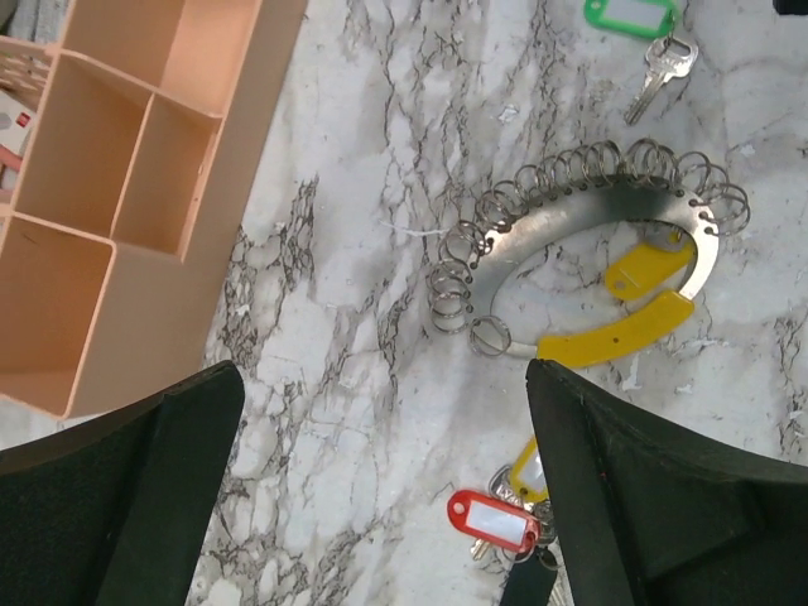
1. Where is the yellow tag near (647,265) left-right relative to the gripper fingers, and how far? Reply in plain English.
To line the gripper up with the yellow tag near (647,265), it needs to move 13.0 centimeters to the right.
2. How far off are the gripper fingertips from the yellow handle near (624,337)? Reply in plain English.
Right now, the yellow handle near (624,337) is 15.4 centimeters from the gripper tips.
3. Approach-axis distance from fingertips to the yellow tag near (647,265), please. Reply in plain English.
The along-axis distance from the fingertips to the yellow tag near (647,265) works out to 9.5 centimeters.
